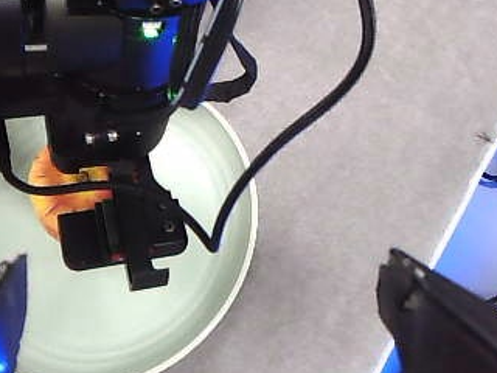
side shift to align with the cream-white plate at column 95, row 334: 6 cm left.
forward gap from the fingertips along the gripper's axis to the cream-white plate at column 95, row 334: 23 cm.
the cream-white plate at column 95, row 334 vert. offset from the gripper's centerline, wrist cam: 18 cm down.
